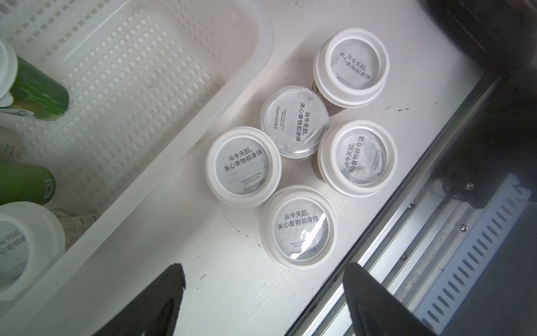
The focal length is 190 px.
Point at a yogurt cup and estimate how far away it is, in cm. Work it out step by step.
Position in the image: (243, 165)
Edges: (206, 160), (281, 173)
Span in the image = sqrt((281 - 206)^2 + (173 - 160)^2) = 76 px
Real span: about 6.9 cm
Distance from the camera = focal length * real span / span in the image = 190 * 6.9 / 76 = 17.2 cm
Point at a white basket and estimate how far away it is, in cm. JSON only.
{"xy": [153, 64], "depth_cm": 25.1}
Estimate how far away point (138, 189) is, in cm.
13.6
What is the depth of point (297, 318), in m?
0.231
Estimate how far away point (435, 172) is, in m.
0.250
